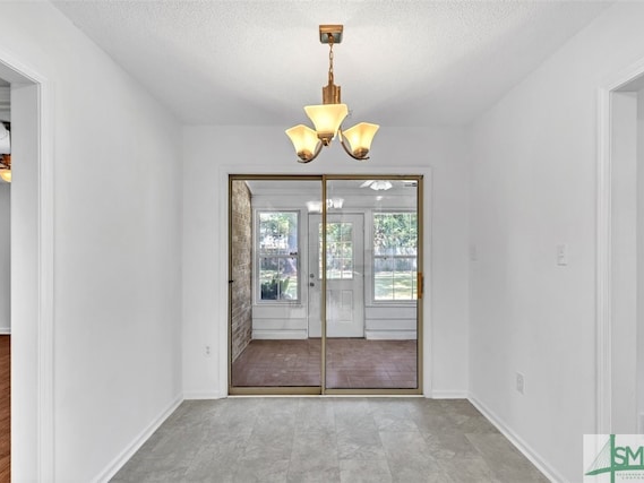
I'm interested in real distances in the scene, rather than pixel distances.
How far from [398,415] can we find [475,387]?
2.73 feet

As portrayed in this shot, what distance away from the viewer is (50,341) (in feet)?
6.99

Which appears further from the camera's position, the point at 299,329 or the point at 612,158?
the point at 299,329

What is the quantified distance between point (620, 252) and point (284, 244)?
2.96 metres

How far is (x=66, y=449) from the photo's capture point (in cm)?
229

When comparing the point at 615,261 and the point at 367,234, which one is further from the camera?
the point at 367,234

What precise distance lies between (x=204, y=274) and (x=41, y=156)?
2254mm

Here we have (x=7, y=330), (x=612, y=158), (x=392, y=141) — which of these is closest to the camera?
(x=612, y=158)

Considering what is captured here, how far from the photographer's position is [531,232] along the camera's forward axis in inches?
115

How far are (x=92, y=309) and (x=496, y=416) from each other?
3.09 metres

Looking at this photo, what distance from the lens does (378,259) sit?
437 cm

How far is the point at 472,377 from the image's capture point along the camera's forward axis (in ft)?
13.4

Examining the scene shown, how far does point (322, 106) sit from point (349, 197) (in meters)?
2.17

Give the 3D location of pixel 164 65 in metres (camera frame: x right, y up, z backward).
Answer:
(-1.04, 1.17, -2.88)

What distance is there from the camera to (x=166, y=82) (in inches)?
125

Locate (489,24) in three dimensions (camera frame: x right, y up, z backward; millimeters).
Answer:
(907, 1175, -2285)

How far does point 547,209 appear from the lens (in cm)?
271

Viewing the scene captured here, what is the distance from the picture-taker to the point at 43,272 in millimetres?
2108

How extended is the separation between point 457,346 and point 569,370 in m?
1.78

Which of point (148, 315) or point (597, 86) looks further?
point (148, 315)

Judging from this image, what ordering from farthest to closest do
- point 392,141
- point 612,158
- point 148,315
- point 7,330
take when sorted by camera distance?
point 7,330 > point 392,141 > point 148,315 > point 612,158

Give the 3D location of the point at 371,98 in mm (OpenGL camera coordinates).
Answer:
(404, 1150, -3441)

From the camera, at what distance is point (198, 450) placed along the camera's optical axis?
3.07 m
